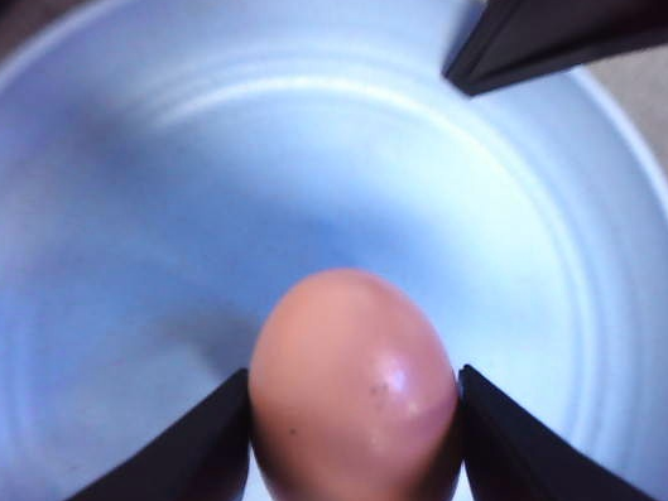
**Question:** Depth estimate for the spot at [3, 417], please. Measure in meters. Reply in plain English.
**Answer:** The z-distance from the camera to the spot at [3, 417] is 0.148 meters.

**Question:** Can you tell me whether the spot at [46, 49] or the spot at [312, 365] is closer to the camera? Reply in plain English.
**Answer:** Between the spot at [46, 49] and the spot at [312, 365], the lens is nearest to the spot at [312, 365].

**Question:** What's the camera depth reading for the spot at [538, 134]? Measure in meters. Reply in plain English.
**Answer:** The photo places the spot at [538, 134] at a depth of 0.177 meters.

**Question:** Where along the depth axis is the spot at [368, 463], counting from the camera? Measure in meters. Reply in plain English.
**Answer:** The spot at [368, 463] has a depth from the camera of 0.104 meters.

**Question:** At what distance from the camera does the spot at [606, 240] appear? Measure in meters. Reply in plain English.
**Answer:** From the lens, the spot at [606, 240] is about 0.174 meters away.

